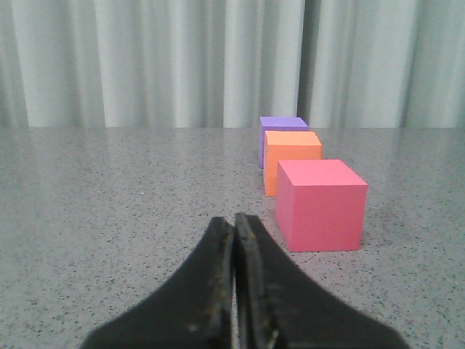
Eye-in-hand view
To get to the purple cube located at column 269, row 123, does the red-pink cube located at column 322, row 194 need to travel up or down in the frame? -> up
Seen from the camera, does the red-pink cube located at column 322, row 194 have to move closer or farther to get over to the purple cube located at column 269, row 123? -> farther
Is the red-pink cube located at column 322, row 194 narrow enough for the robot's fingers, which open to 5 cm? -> no
